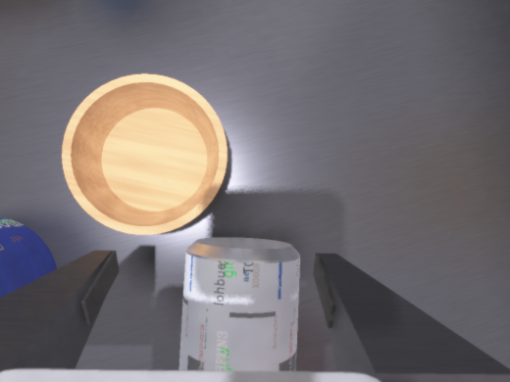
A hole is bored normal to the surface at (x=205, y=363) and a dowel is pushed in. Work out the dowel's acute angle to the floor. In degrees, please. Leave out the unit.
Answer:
57
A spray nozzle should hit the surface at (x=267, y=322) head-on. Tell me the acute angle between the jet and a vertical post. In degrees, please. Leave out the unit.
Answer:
20
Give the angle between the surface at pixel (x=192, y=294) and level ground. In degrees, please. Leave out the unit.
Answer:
55
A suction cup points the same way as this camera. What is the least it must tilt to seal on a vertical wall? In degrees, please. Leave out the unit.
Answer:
84
